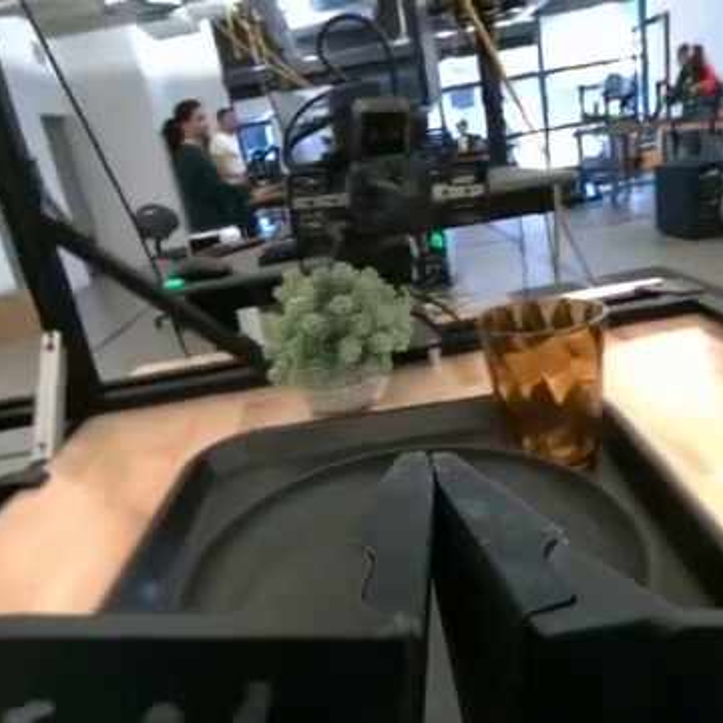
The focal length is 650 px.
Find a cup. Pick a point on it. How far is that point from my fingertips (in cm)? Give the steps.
Where the fingertips would meet: pixel (435, 478), depth ≈ 10.9 cm
Cup: pixel (541, 390), depth ≈ 45.2 cm
Ahead = object depth - fingertip depth = 45.2 - 10.9 = 34.3 cm
Right of the fingertips ≈ 10.7 cm
Down from the fingertips ≈ -0.2 cm
Distance = √(ahead² + right² + down²) = √(34.3² + 10.7² + (-0.2)²) = 35.9 cm
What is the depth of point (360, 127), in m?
0.579
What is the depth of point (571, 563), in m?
0.068
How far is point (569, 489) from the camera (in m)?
0.391
